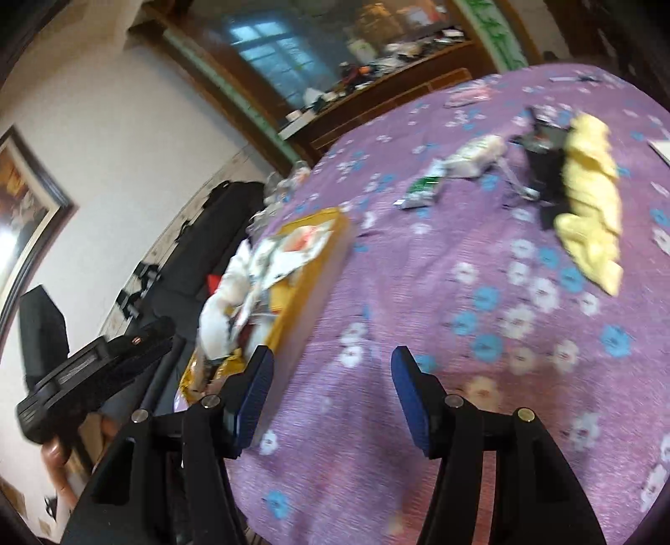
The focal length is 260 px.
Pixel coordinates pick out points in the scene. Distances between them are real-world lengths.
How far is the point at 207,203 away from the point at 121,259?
2.027ft

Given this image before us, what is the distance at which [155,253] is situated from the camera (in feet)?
3.948

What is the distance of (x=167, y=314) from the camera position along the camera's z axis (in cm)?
102.5

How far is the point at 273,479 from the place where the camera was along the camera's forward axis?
164 mm

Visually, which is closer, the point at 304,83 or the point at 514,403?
the point at 514,403

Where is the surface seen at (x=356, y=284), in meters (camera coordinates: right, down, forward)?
(0.024, 0.000, 0.265)

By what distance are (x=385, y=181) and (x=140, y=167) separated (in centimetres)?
155.2

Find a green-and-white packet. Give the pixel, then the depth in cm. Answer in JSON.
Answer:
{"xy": [423, 191], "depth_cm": 25.3}

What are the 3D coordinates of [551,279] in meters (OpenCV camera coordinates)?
(0.152, -0.003, 0.132)

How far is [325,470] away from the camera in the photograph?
15.0 cm

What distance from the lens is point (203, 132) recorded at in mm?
1428

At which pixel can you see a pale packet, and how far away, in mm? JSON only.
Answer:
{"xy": [478, 155], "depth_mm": 220}

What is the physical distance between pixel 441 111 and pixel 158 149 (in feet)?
5.309

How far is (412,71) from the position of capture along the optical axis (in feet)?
2.637

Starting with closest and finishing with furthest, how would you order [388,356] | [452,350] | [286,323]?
[452,350], [388,356], [286,323]

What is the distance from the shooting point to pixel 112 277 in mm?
1007

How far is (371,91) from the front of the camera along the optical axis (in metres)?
0.957

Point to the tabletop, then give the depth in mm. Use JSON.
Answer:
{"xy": [419, 294], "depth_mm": 203}

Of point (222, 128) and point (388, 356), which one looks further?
point (222, 128)

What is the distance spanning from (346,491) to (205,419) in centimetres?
12.7
